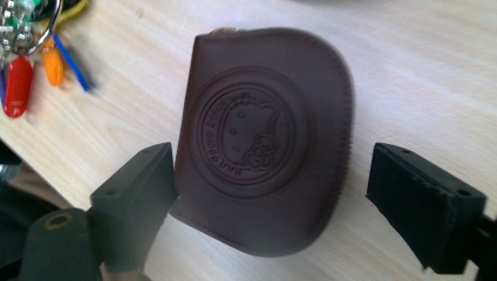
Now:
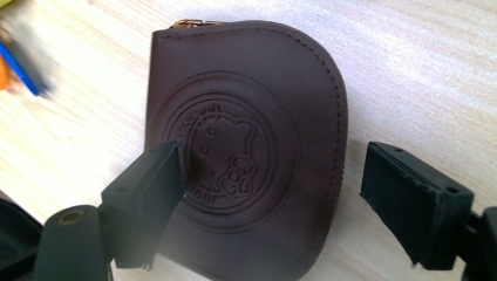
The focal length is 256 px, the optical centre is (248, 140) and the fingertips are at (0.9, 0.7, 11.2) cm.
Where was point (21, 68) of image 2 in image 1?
[76, 68]
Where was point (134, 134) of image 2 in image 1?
[167, 124]
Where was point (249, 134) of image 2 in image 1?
[273, 117]
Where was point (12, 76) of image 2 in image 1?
[66, 75]
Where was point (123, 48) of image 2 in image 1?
[165, 52]
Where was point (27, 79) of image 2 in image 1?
[80, 76]
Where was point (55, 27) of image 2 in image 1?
[108, 35]
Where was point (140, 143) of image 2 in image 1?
[171, 132]
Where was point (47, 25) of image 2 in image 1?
[102, 33]
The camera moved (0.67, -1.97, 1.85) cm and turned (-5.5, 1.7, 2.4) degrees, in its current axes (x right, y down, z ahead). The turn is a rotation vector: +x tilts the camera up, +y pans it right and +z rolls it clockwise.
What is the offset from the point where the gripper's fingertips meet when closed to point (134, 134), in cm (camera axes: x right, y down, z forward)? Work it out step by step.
Same point in image 1: (167, 124)
Lens distortion: small
Without the rotation = (167, 124) rotated by (5.5, -1.7, -2.4) degrees = (157, 102)
Parallax in y = 102 − 134 = -32 px
Pixels from centre = 102 − 140 = -38 px
Depth = (focal length × move down − pixels from centre × move ahead) ÷ parallax = (256 × (-1.97) − (-38) × 1.85) ÷ (-32) = (-504.32 − (-70.3)) ÷ (-32) = -434.02 ÷ (-32) = 13.6 cm
Right of the camera = (x − centre x) × depth ÷ focal length = (134 − 248) × 13.6 ÷ 256 = -6.1 cm
Down from the camera = (y − centre y) × depth ÷ focal length = (134 − 140) × 13.6 ÷ 256 = -0.3 cm
Offset = (right, down, depth) − fingertips = (-6.1, -0.3, 13.6) − (0.9, 0.7, 11.2) = (-7.0, -1.0, 2.4) cm
Between the fingers? no
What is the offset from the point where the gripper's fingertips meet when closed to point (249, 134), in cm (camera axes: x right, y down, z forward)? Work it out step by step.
Same point in image 1: (273, 117)
Lens distortion: small
Without the rotation = (273, 117) rotated by (5.5, -1.7, -2.4) degrees = (264, 91)
Parallax in y = 91 − 134 = -43 px
Pixels from centre = 91 − 140 = -49 px
Depth = (focal length × move down − pixels from centre × move ahead) ÷ parallax = (256 × (-1.97) − (-49) × 1.85) ÷ (-43) = (-504.32 − (-90.65)) ÷ (-43) = -413.67 ÷ (-43) = 9.6 cm
Right of the camera = (x − centre x) × depth ÷ focal length = (249 − 248) × 9.6 ÷ 256 = 0.0 cm
Down from the camera = (y − centre y) × depth ÷ focal length = (134 − 140) × 9.6 ÷ 256 = -0.2 cm
Offset = (right, down, depth) − fingertips = (0.0, -0.2, 9.6) − (0.9, 0.7, 11.2) = (-0.9, -0.9, -1.6) cm
Between the fingers? maybe
